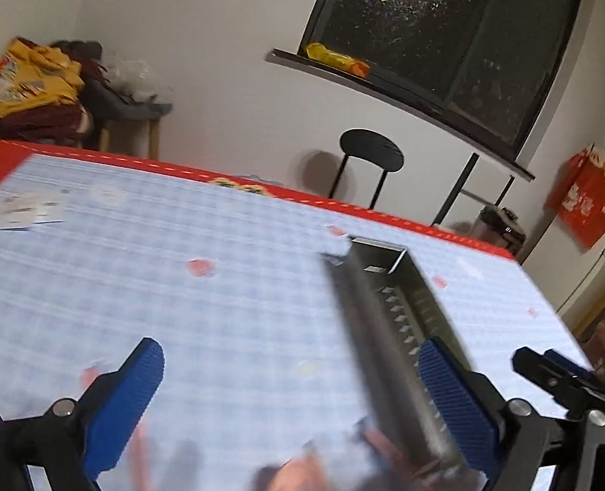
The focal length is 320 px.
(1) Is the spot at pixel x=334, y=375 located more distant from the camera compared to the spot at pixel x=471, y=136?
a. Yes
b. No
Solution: b. No
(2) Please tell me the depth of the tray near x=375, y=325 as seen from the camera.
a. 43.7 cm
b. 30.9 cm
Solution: b. 30.9 cm
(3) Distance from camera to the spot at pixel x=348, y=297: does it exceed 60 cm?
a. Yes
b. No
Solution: b. No
